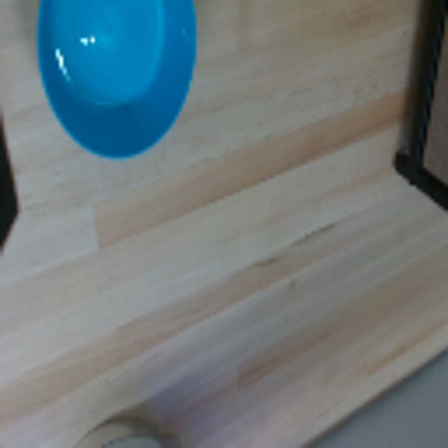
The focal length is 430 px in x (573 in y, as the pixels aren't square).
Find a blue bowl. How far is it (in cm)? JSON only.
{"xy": [117, 75], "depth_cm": 35.7}
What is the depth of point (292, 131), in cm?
46.9
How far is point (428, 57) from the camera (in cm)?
50.8
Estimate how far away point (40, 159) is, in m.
0.35
